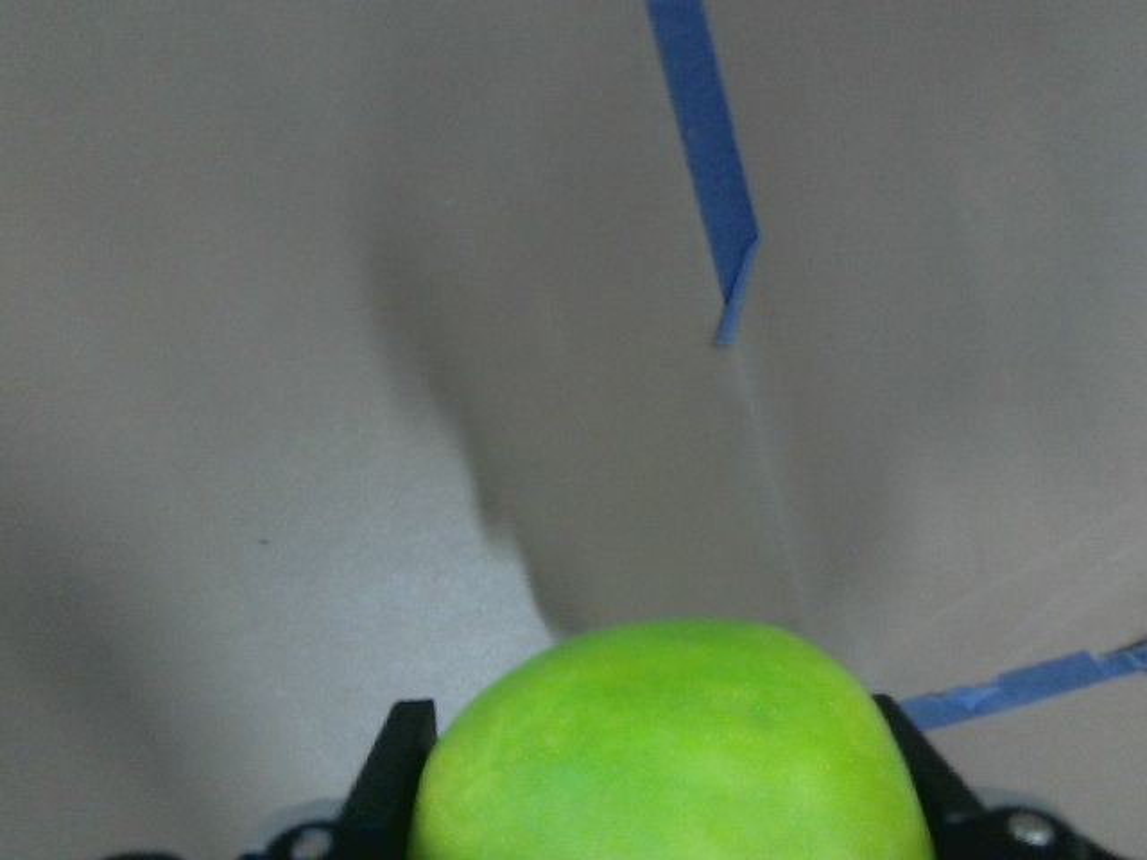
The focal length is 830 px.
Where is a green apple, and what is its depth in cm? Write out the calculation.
Position in the image: (667, 739)
Endpoints: (441, 739), (891, 739)
Size in the image = 891 - 441 = 450 px
True size: about 7.2 cm
Distance from the camera = focal length * true size / size in the image = 830 * 7.2 / 450 = 13.3 cm
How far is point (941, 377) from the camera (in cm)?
17.0
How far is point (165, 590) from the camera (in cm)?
18.6
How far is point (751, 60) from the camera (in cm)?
15.3
